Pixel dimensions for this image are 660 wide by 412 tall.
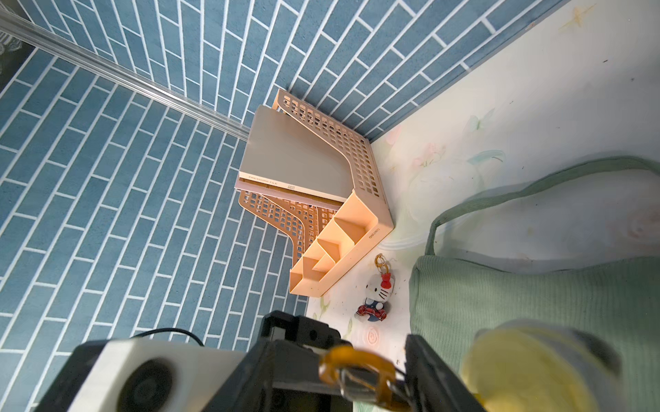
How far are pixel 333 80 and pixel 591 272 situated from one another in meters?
0.529

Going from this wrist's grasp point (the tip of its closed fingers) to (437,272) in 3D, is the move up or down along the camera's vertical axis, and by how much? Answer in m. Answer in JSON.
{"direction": "down", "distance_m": 0.027}

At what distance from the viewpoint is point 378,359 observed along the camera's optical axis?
0.320ft

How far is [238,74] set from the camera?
1.890 ft

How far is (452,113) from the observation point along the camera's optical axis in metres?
0.435

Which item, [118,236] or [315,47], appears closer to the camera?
[315,47]

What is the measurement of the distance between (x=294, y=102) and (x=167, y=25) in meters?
0.292

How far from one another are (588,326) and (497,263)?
0.313ft

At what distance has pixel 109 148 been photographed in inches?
23.83

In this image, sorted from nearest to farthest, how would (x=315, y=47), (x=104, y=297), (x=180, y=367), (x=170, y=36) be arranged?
(x=180, y=367)
(x=315, y=47)
(x=170, y=36)
(x=104, y=297)

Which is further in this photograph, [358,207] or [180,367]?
[358,207]

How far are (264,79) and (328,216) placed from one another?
363 mm

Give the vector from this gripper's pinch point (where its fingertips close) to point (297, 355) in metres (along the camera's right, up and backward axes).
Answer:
(-0.019, -0.016, -0.022)

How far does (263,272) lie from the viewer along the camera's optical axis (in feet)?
2.477

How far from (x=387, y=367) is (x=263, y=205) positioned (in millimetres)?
693

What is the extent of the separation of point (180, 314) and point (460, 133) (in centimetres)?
77.1

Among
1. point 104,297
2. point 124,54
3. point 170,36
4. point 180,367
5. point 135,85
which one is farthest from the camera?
point 135,85

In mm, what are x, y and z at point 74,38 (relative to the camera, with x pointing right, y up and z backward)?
(-641, 404, -574)

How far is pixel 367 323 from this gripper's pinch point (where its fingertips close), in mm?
410

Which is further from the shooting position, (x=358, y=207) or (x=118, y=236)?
(x=118, y=236)

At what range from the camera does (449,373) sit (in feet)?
0.232

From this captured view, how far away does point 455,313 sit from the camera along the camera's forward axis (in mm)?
308

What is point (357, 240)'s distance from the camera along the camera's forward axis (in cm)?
51.1

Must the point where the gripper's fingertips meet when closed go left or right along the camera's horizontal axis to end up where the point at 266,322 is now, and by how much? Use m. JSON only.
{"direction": "left", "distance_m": 0.043}

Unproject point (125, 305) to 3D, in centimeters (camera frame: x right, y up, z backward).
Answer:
(-50.9, -20.9, -56.7)

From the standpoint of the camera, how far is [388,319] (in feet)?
1.385

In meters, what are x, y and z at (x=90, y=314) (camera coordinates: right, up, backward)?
(-0.560, -0.216, -0.532)
